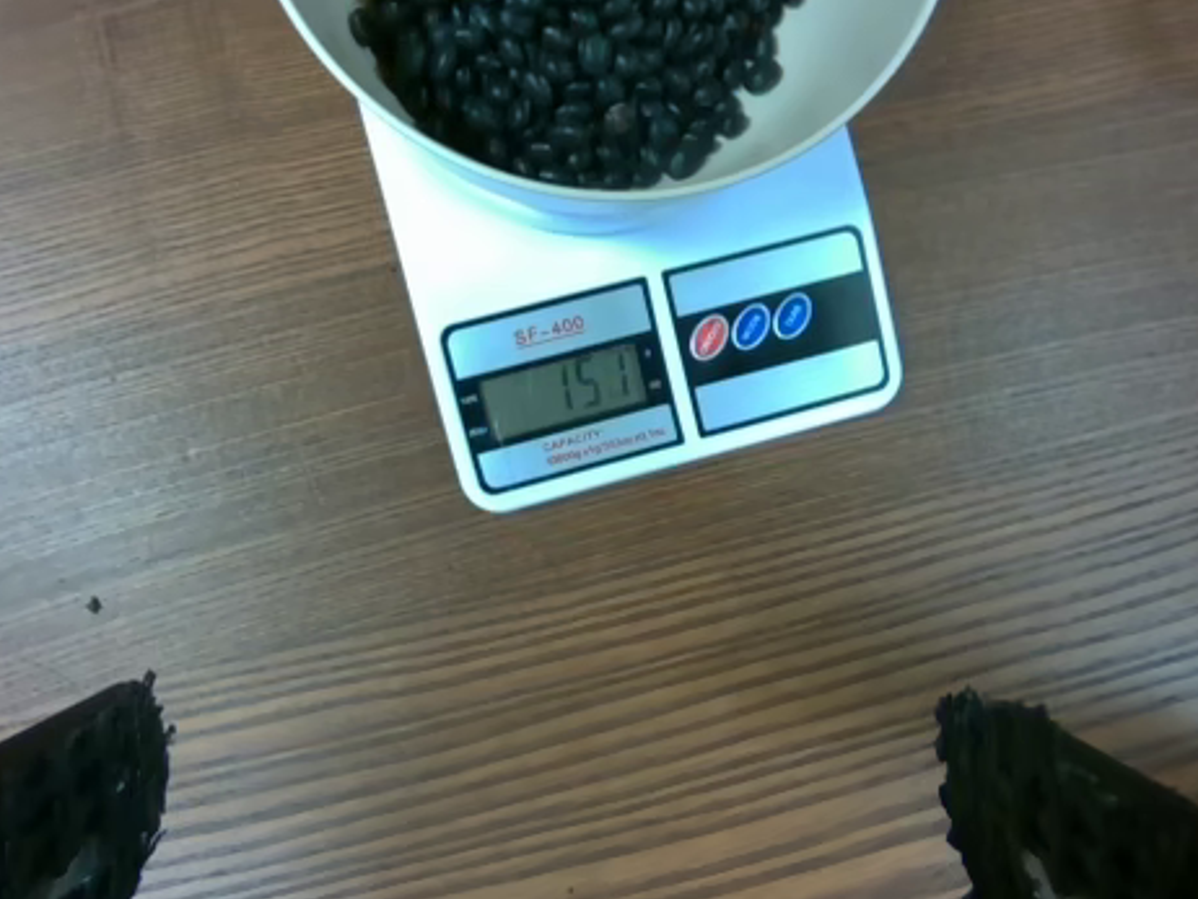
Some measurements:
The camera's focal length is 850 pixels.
Does the display located at (x=558, y=395) have a width larger than 10 mm?
yes

left or right: which way does the scale located at (x=639, y=348) go to reach the white bowl located at (x=846, y=37)?
right

Direction check: does moving the display located at (x=558, y=395) to the white bowl located at (x=846, y=37) mean going left or right in the image?
right

